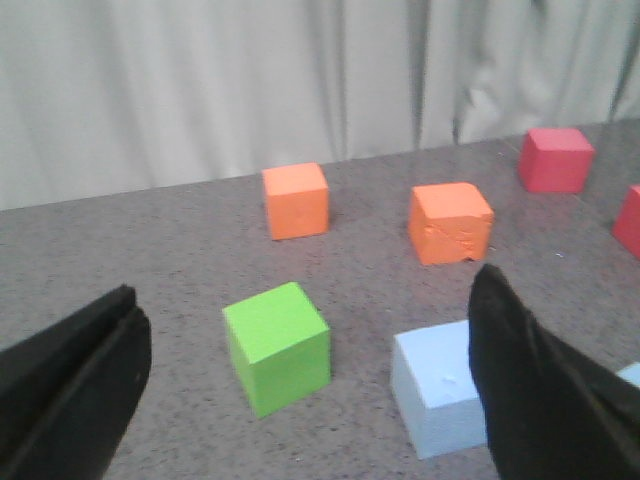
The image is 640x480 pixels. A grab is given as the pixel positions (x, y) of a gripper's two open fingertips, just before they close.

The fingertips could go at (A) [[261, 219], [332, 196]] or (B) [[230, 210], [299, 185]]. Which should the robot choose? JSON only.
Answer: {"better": "A", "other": "finger_hits_object"}

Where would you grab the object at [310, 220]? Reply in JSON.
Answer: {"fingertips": [[257, 207], [333, 196]]}

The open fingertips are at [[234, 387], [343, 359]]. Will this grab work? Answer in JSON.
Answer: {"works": true}

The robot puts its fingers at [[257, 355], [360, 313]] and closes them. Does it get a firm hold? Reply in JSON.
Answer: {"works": false, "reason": "finger_hits_object"}

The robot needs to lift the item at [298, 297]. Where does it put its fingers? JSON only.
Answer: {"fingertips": [[224, 375], [333, 331]]}

